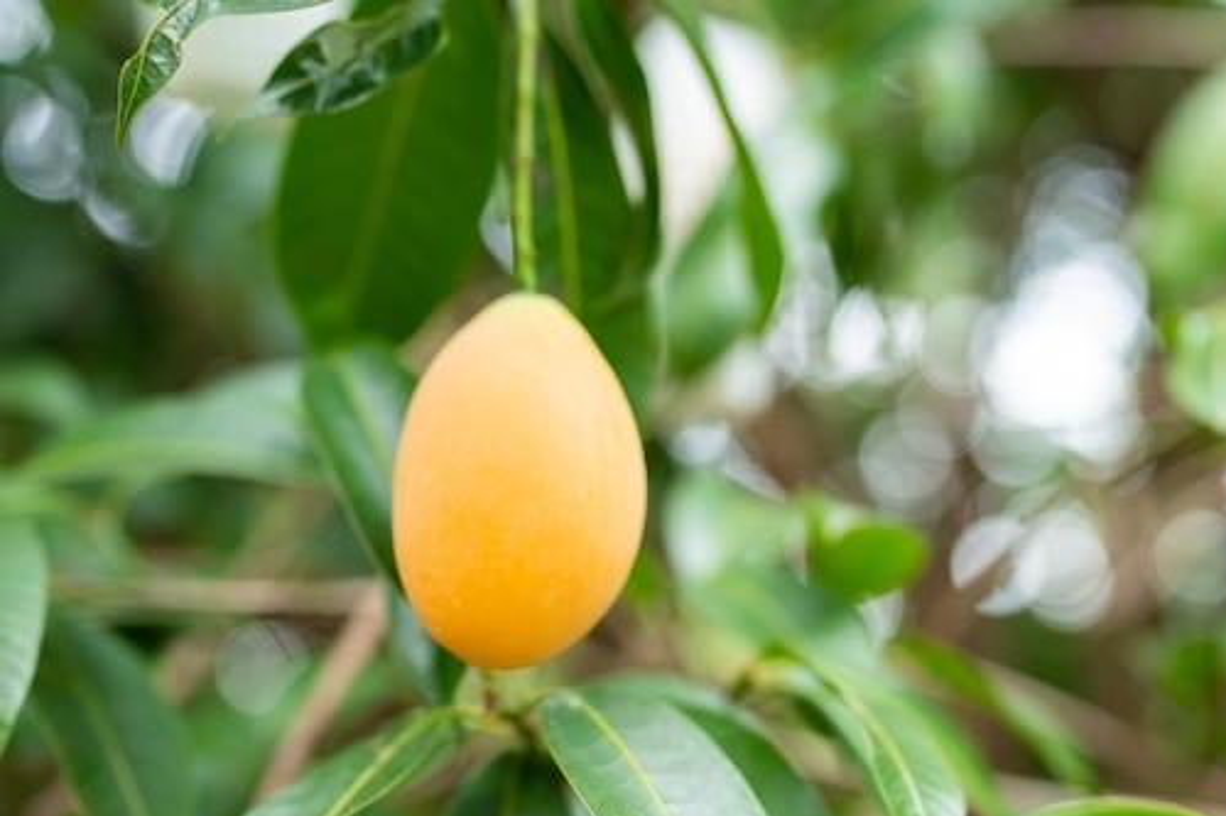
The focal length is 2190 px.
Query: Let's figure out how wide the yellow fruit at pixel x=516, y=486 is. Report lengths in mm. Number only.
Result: 40
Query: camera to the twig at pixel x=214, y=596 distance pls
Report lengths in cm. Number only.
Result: 52.4
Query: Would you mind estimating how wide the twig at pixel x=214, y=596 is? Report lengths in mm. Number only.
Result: 8
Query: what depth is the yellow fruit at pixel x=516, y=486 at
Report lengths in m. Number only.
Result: 0.349
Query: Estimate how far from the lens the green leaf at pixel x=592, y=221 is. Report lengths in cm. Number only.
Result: 42.7
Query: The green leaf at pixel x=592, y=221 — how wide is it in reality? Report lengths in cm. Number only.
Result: 2.2
